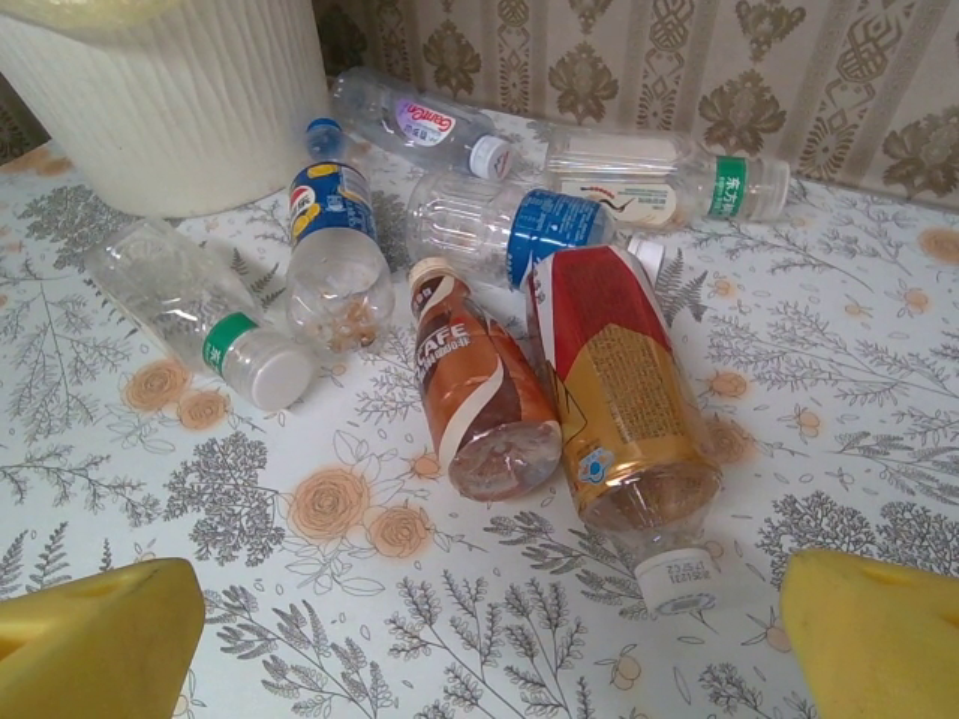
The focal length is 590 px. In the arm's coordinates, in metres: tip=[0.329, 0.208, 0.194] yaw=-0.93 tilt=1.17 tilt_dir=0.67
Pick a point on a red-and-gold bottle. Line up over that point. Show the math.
Red-and-gold bottle: at (622, 390)
Where the gripper would land: below the image
Offset right in the image: about 0.053 m
Offset up in the image: about 0.125 m
Image right, in the arm's axes = (cos(yaw), sin(yaw)) = (cos(-0.93), sin(-0.93)) = (0.598, -0.802)
Image up, in the arm's axes = (-sin(yaw), cos(yaw)) = (0.802, 0.598)
Move = offset right * image right + offset up * image up = 0.053 * (0.598, -0.802) + 0.125 * (0.802, 0.598) = (0.132, 0.032) m
New position = tip + move = (0.329, 0.208) + (0.132, 0.032) = (0.461, 0.240) m
Length of the move = sqrt(0.132^2 + 0.032^2) = 0.136 m
Lined up before moving (within 0.02 m)? 0.136 >= 0.02, so no
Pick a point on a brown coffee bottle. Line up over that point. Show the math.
Brown coffee bottle: at (472, 382)
Where the gripper would land: below the image
Offset right in the image: about -0.013 m
Offset up in the image: about 0.135 m
Image right, in the arm's axes = (cos(yaw), sin(yaw)) = (cos(-0.93), sin(-0.93)) = (0.598, -0.802)
Image up, in the arm's axes = (-sin(yaw), cos(yaw)) = (0.802, 0.598)
Move = offset right * image right + offset up * image up = -0.013 * (0.598, -0.802) + 0.135 * (0.802, 0.598) = (0.100, 0.091) m
New position = tip + move = (0.329, 0.208) + (0.100, 0.091) = (0.429, 0.299) m
Length of the move = sqrt(0.100^2 + 0.091^2) = 0.135 m
Lined up before moving (within 0.02 m)? 0.135 >= 0.02, so no
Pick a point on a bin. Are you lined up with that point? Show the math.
Bin: at (182, 105)
Where the gripper would land: below the image
Offset right in the image: about -0.211 m
Offset up in the image: about 0.362 m
Image right, in the arm's axes = (cos(yaw), sin(yaw)) = (cos(-0.93), sin(-0.93)) = (0.598, -0.802)
Image up, in the arm's axes = (-sin(yaw), cos(yaw)) = (0.802, 0.598)
Move = offset right * image right + offset up * image up = -0.211 * (0.598, -0.802) + 0.362 * (0.802, 0.598) = (0.164, 0.386) m
New position = tip + move = (0.329, 0.208) + (0.164, 0.386) = (0.493, 0.594) m
Length of the move = sqrt(0.164^2 + 0.386^2) = 0.419 m
Lined up (within 0.02 m)? 0.419 >= 0.02, so no
